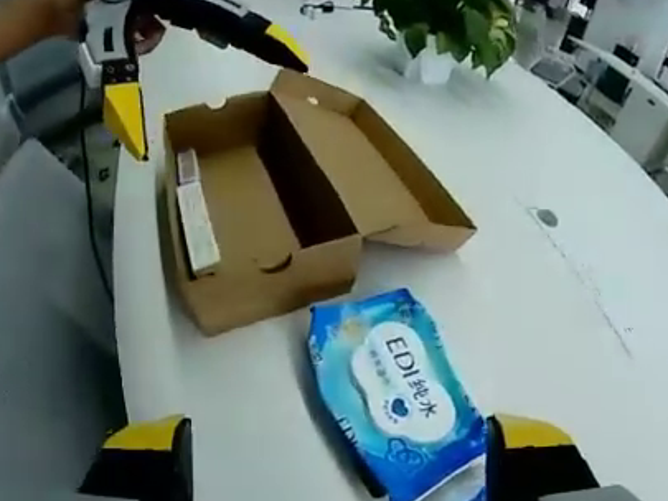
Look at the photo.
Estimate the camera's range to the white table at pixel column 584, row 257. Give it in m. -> Somewhere near 0.422 meters.
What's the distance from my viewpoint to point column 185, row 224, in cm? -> 31.6 centimeters or so.
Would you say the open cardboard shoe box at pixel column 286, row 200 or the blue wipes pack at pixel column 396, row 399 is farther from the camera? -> It would be the open cardboard shoe box.
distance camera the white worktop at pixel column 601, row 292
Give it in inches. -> 15.1 inches.
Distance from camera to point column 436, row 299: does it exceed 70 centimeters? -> No
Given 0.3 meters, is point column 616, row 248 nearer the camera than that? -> No
